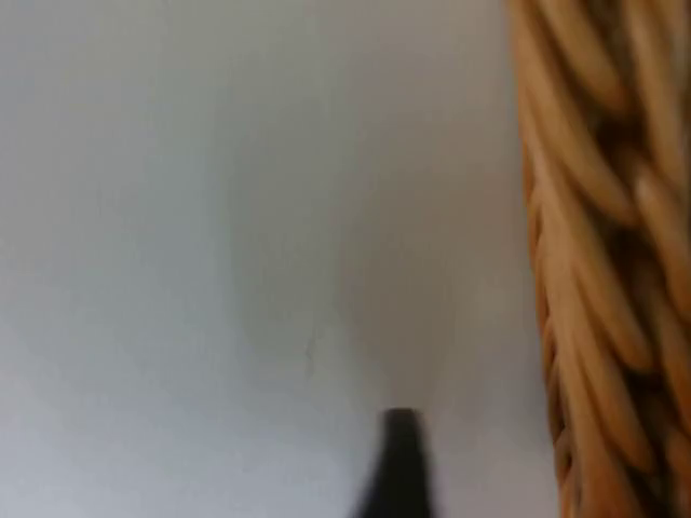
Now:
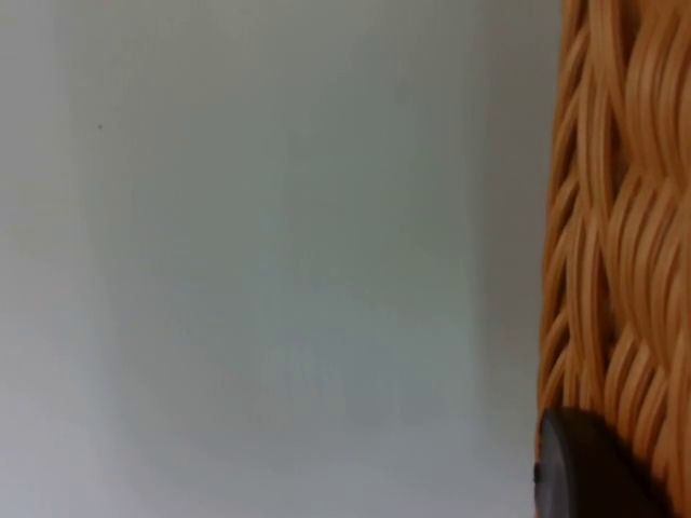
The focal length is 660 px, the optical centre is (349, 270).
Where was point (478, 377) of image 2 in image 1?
out of view
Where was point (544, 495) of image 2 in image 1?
on the gripper
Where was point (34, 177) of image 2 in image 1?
out of view
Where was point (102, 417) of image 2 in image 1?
out of view
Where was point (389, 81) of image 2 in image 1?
out of view
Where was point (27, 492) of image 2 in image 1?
out of view
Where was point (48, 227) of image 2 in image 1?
out of view
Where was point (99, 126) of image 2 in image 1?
out of view
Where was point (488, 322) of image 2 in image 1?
out of view
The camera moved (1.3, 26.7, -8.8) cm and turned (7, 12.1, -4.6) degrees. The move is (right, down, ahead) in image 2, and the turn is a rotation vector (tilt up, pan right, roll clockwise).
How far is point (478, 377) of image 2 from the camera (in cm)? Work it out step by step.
In image 1: out of view, so can't triangulate
Estimated depth ≈ 28.7 cm
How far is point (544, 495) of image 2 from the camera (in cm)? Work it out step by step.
In image 1: it moves with the camera, so can't triangulate
Estimated depth ≈ 11.5 cm
